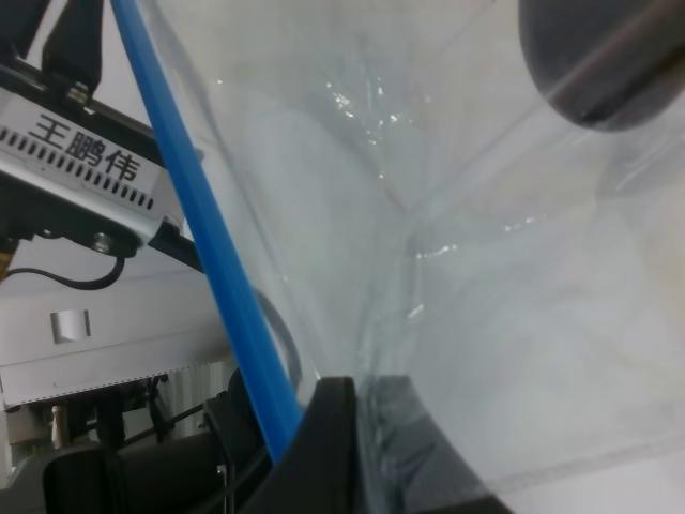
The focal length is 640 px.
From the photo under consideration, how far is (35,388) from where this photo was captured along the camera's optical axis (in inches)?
72.74

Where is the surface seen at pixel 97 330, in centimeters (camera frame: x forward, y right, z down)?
(183.3, -68.3, 19.5)

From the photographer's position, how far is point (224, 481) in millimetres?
652

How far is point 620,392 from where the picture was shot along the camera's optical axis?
0.11 metres

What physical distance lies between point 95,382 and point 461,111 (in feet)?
5.95

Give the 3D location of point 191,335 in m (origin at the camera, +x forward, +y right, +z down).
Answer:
(1.944, -0.448, 0.224)

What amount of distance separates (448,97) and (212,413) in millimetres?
474

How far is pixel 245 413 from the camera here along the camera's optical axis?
2.260ft

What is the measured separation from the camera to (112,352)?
1881 mm

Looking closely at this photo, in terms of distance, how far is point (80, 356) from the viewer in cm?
185.5

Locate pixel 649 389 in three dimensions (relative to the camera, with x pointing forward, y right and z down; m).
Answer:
(0.242, 0.115, 0.048)

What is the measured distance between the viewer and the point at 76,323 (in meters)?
1.81

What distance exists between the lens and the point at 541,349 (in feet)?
0.89

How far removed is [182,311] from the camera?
6.188 feet
